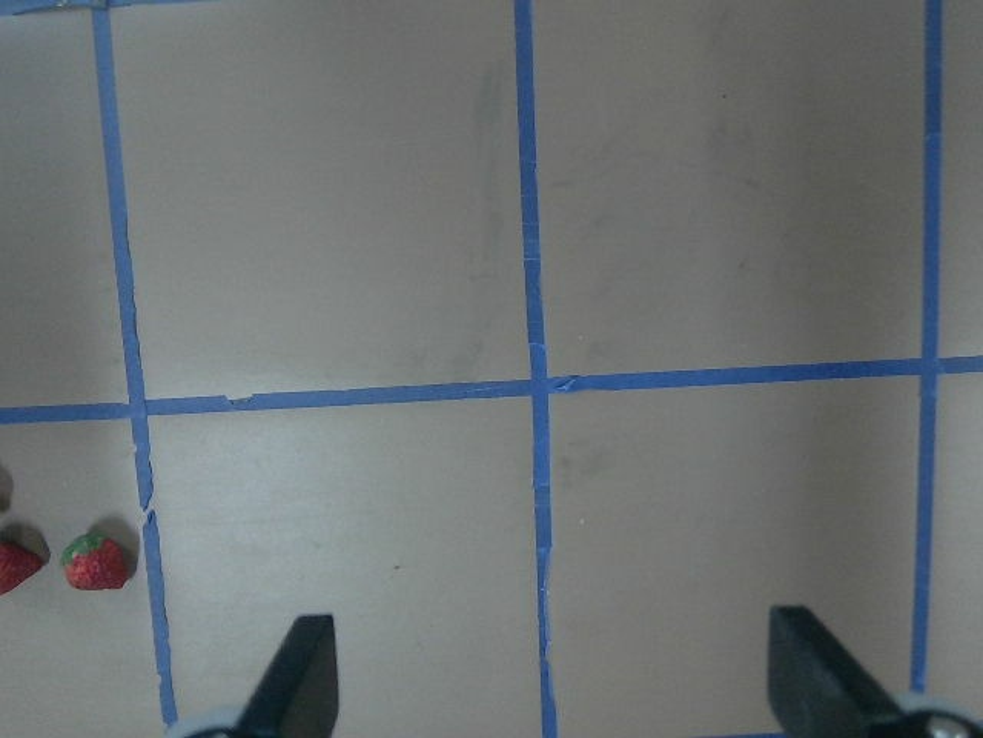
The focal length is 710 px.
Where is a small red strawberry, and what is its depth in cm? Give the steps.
Position in the image: (94, 560)
Endpoints: (94, 534), (94, 589)
Span in pixels = 589 − 534 = 55 px
Actual span ≈ 3.2 cm
Depth = focal length × actual span / span in pixels = 710 × 3.2 / 55 = 41.3 cm
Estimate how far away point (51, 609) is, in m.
0.449
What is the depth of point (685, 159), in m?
0.420
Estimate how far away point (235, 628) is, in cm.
45.2
